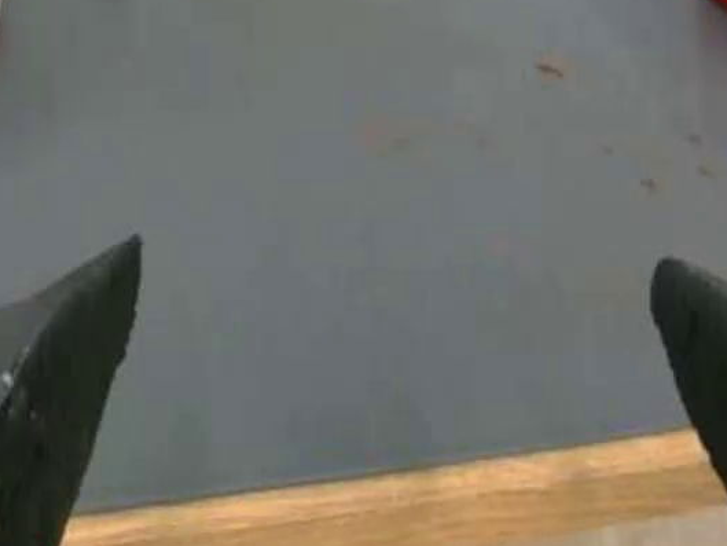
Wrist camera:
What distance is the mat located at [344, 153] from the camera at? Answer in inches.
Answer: 9.9 in
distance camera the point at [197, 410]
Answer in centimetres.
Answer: 16.5 cm
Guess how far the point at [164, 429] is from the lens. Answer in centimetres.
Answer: 16.0 cm
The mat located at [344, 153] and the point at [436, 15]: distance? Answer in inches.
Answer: 5.1 in
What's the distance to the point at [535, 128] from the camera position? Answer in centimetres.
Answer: 29.7 cm
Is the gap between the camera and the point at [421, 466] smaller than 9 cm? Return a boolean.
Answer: False
